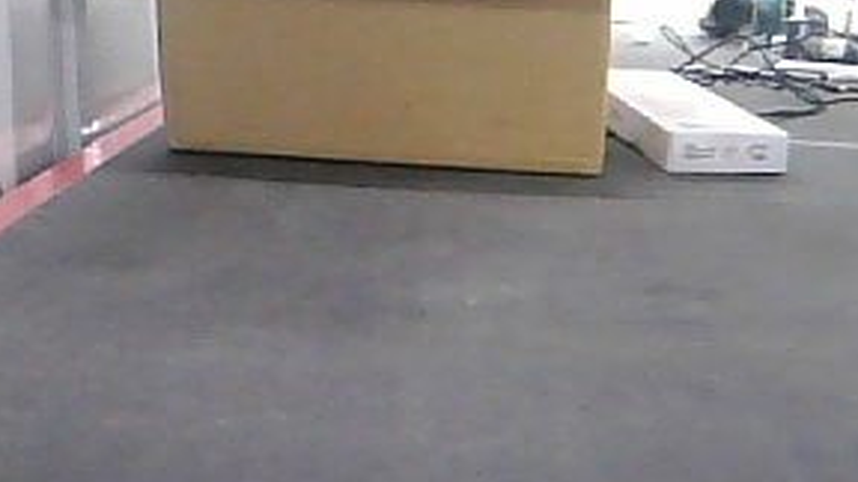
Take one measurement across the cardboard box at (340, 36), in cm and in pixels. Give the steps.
Real span ≈ 45.3 cm
Opposite edges: (158, 25), (606, 53)
Span in pixels = √((606 - 158)² + (53 - 25)²) = 449 px
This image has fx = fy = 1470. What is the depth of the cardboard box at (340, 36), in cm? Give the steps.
Distance from the camera = focal length × real span / span in pixels = 1470 × 45.3 / 449 = 148.3 cm
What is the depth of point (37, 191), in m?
1.380
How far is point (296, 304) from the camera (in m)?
0.999
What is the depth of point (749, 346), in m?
0.966
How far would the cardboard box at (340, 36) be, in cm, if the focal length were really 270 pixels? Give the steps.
Distance from the camera = focal length × real span / span in pixels = 270 × 45.3 / 449 = 27.2 cm
